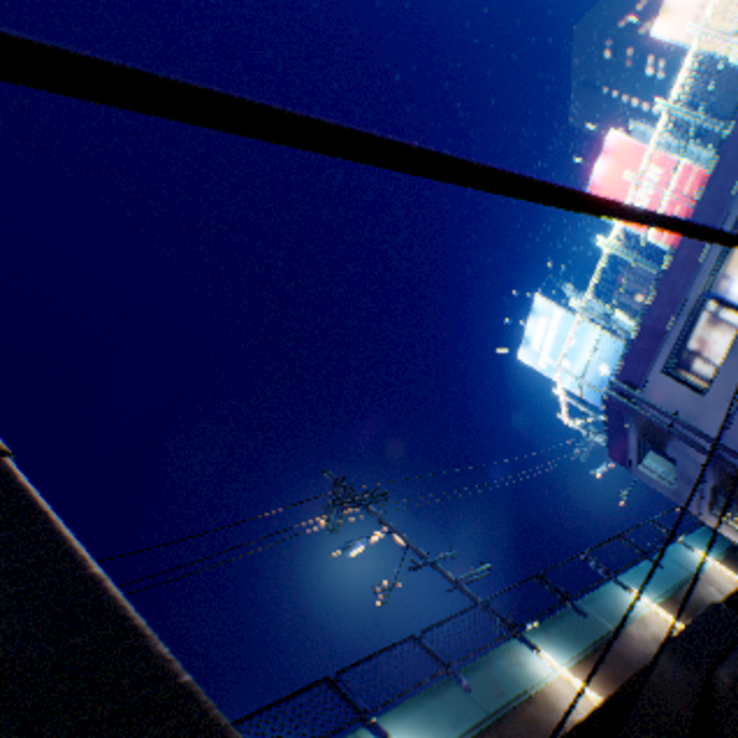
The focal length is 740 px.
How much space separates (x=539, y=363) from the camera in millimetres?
27434

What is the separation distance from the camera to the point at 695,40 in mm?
21400

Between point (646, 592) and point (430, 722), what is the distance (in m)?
9.62

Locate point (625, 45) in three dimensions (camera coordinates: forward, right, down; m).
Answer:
(73.40, 25.90, -31.82)

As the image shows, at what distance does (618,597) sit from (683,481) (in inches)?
207

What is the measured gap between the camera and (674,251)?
21.8 m

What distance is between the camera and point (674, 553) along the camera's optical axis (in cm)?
2349

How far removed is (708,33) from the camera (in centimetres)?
2266

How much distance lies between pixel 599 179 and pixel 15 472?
19554mm

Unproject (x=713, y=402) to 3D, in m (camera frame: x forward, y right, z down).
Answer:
(20.98, 10.51, 1.00)

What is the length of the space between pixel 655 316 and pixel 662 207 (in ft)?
13.3

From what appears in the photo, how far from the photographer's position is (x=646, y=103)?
71.9 metres

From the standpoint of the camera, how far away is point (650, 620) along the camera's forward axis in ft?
64.0

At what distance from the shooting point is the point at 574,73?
3059 inches

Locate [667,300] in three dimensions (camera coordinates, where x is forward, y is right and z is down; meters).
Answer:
(22.04, 9.35, -2.12)

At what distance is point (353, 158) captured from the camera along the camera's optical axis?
3.19ft
